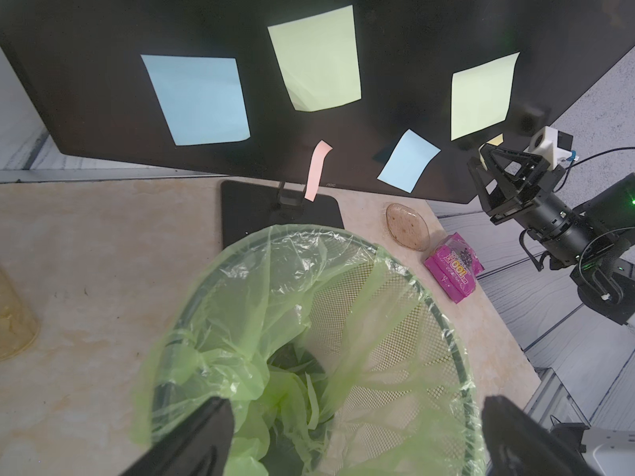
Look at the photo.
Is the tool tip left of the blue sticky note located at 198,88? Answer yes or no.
no

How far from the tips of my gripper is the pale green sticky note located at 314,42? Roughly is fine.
264 mm

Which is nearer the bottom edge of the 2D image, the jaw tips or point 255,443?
point 255,443

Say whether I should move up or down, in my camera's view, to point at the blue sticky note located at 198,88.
up

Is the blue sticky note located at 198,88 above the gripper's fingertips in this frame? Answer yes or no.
yes

